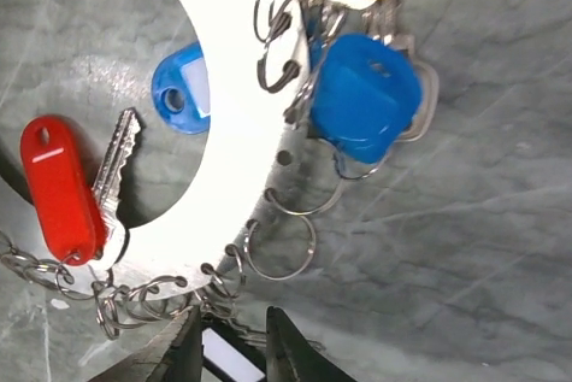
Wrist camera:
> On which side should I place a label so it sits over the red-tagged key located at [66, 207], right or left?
left
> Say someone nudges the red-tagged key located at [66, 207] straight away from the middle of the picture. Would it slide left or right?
left
